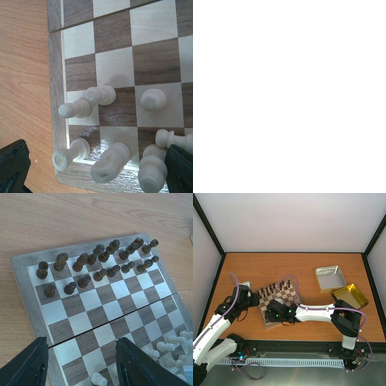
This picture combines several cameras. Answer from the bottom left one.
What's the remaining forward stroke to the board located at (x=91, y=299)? About 0.152 m, forward only.
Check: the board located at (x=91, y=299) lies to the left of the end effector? No
